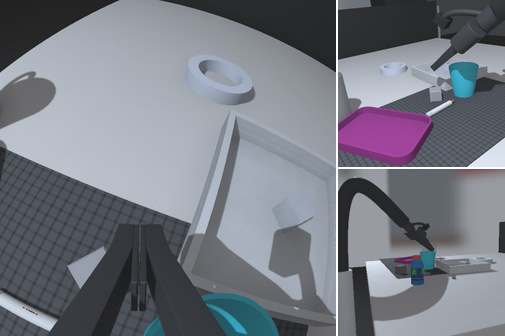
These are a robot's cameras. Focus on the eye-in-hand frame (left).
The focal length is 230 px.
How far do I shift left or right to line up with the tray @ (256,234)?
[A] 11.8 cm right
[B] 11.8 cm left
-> [A]
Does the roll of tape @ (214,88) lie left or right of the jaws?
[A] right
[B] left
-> [A]
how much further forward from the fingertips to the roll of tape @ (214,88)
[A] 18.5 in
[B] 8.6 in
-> [B]
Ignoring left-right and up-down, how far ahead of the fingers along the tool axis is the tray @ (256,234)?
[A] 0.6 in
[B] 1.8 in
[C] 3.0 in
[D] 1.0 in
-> [C]
